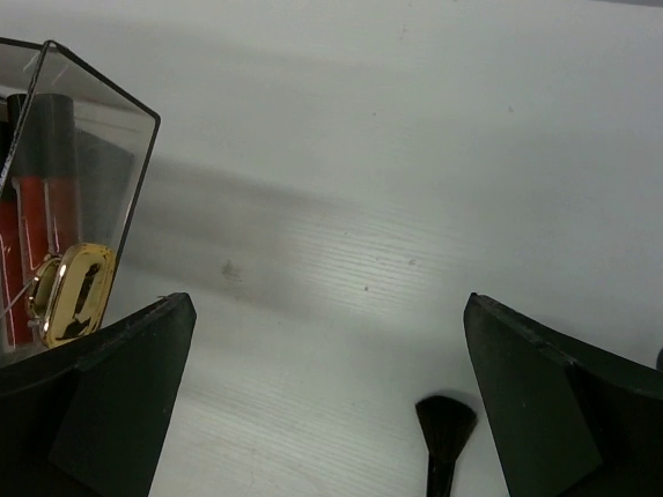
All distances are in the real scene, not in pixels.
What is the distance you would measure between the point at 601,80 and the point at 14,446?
0.38m

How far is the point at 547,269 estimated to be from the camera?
12.32 inches

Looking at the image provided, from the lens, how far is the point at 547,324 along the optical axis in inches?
12.20

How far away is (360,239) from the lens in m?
0.34

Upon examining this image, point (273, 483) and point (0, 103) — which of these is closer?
point (0, 103)

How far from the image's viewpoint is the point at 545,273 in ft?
1.03

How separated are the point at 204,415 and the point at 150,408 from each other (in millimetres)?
258

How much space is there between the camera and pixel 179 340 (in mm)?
137

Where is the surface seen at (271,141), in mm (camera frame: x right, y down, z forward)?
(-48, -86, 363)

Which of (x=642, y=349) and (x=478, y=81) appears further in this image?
(x=478, y=81)

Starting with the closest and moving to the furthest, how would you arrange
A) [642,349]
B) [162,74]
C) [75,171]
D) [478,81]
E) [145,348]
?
[145,348], [75,171], [642,349], [478,81], [162,74]

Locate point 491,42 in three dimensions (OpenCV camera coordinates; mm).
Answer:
(119, -154, 336)

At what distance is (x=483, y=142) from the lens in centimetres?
33.0

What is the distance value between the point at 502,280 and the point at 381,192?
106 millimetres

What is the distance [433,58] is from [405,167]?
8.7 cm

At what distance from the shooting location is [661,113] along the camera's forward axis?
308mm

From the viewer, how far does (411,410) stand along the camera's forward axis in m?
0.32

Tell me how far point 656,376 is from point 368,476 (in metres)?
0.28

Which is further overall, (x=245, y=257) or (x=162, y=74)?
(x=162, y=74)

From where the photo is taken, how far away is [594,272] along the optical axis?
0.31 m

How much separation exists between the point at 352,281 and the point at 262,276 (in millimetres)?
70

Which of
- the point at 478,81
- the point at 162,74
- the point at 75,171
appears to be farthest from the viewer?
the point at 162,74

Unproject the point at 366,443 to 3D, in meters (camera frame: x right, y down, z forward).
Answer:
(0.025, 0.138, 0.326)
